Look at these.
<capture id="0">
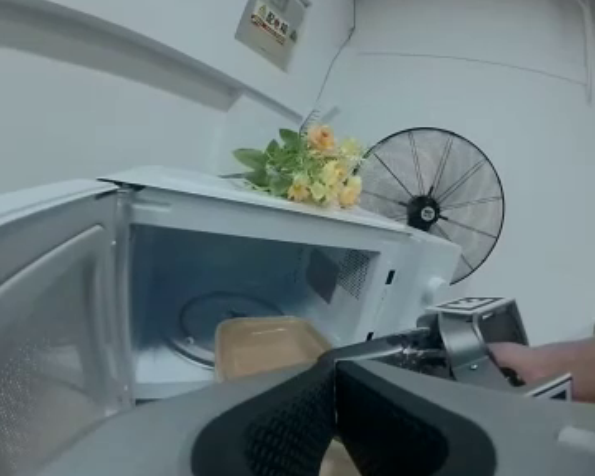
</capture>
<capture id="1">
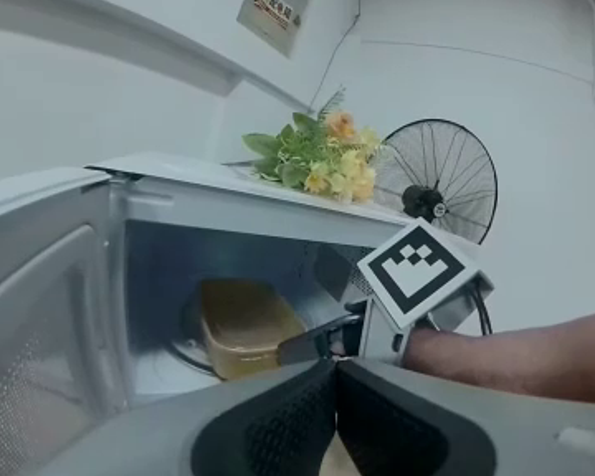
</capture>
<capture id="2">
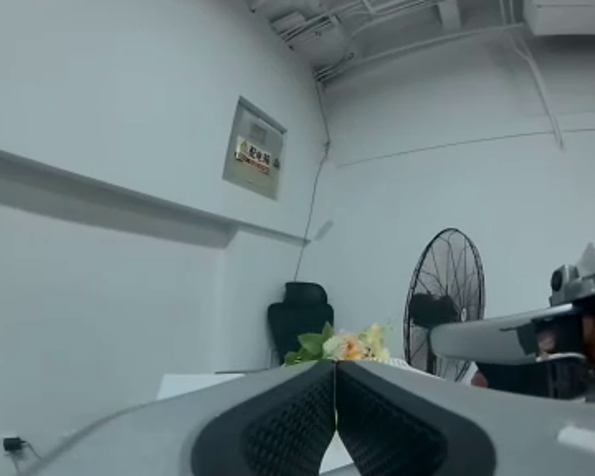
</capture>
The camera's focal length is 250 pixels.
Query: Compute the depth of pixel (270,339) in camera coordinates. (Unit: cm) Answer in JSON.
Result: {"estimate_cm": 163}
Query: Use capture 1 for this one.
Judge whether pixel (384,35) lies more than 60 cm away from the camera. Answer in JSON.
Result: {"estimate": true}
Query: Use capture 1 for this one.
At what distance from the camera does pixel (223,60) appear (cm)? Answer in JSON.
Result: {"estimate_cm": 110}
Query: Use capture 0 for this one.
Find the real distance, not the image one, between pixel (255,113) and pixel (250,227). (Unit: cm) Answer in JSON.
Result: {"estimate_cm": 145}
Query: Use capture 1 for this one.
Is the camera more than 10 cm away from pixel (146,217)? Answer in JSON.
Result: {"estimate": true}
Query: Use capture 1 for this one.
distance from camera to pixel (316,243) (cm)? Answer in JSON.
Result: {"estimate_cm": 48}
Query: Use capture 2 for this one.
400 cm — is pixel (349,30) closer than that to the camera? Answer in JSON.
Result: {"estimate": true}
